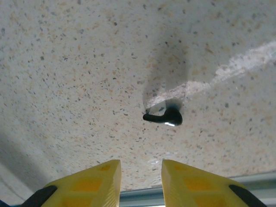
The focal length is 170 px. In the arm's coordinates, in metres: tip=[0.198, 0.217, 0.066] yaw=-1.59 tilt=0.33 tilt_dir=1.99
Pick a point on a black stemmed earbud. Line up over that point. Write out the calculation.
Black stemmed earbud: at (164, 117)
Where the gripper would land: (159, 116)
Offset right in the picture ≈ 0.004 m
Offset up in the picture ≈ 0.000 m
Picture right, in the arm's axes = (cos(yaw), sin(yaw)) = (cos(-1.59), sin(-1.59)) = (-0.019, -1.000)
Picture up, in the arm's axes = (-sin(yaw), cos(yaw)) = (1.000, -0.019)
Move = offset right * picture right + offset up * picture up = 0.004 * (-0.019, -1.000) + 0.000 * (1.000, -0.019) = (0.000, -0.004) m
New position = tip + move = (0.198, 0.217) + (0.000, -0.004) = (0.198, 0.213) m
Length of the move = sqrt(0.000^2 + (-0.004)^2) = 0.004 m
Already lined up (within 0.02 m)? 0.004 < 0.02, so yes
